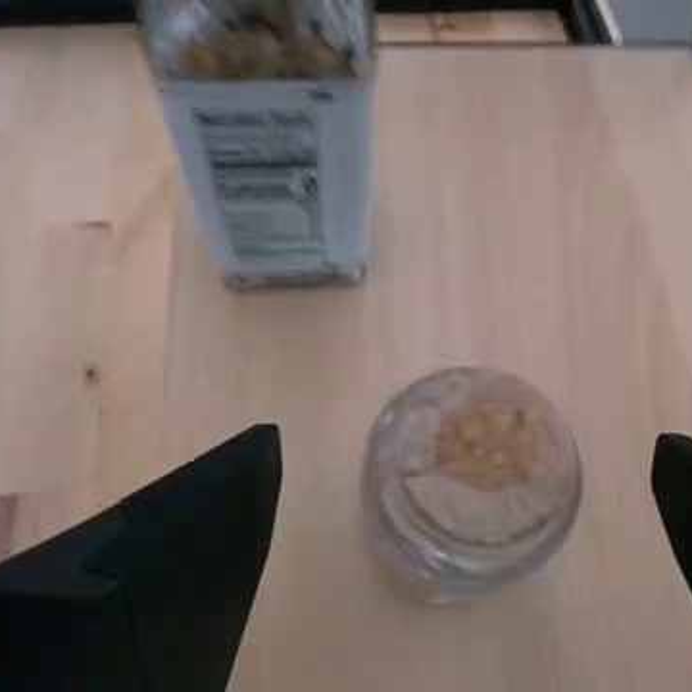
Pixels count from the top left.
The gripper's vertical error to the white-lidded jar, expressed in its own frame, is 5 cm up.
Relative to the jaws, the side-to-side position of the white-lidded jar is 4 cm left.
Measured along the approach axis, the fingertips are short of the white-lidded jar by 4 cm.
